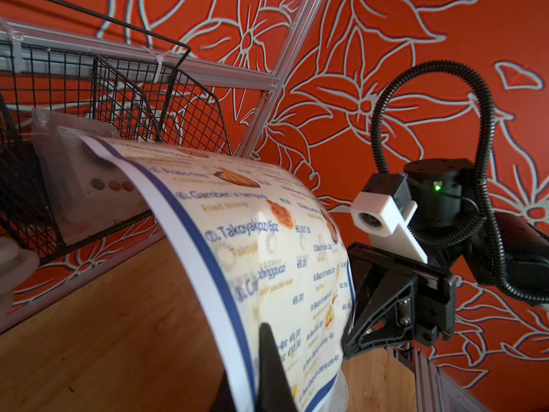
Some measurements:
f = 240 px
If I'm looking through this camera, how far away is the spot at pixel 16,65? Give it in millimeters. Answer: 184 mm.
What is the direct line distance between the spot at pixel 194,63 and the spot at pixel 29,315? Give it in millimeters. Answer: 473 mm.
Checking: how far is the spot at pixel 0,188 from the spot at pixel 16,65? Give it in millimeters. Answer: 98 mm.
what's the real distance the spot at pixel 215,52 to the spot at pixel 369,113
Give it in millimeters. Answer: 391 mm.
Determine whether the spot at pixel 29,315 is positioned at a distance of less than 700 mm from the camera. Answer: Yep.
